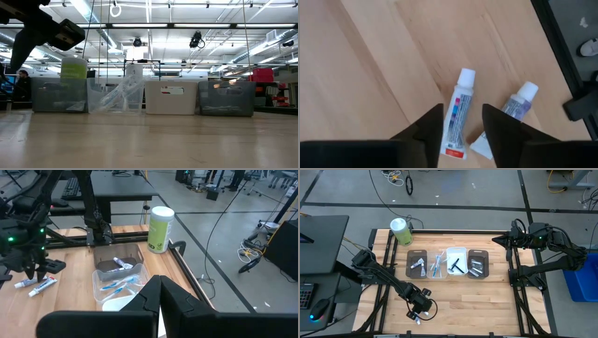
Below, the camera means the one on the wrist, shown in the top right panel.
Project the fingertip-to-paler tube at pixel (518,106) vector onto the approach axis: how long is it?
Answer: Approx. 2 in
In this wrist-cam shot, is the paler tube at pixel (518,106) on the left or the right side of the fingers?
Answer: Right
